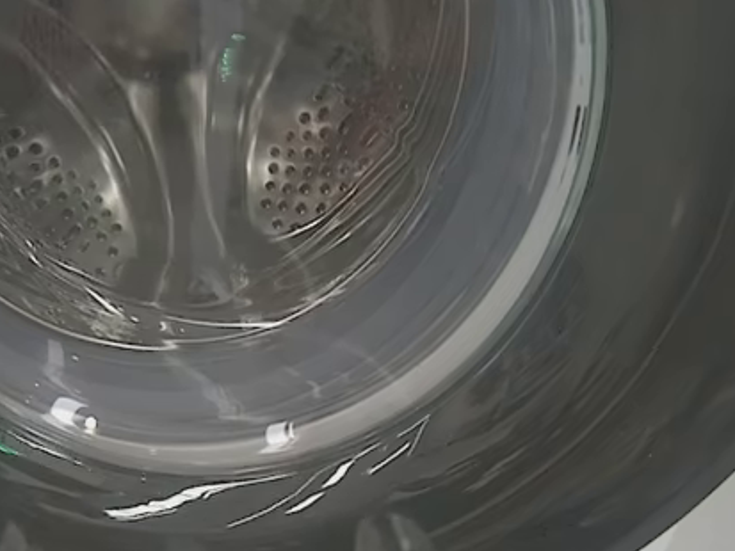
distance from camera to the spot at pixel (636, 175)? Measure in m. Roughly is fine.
0.39
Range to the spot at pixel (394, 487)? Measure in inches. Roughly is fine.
17
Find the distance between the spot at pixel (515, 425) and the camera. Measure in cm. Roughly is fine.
43
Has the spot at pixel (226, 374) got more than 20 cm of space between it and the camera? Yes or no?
Yes
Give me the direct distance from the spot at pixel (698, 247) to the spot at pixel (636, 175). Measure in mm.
39
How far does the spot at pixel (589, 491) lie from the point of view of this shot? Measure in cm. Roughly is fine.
41
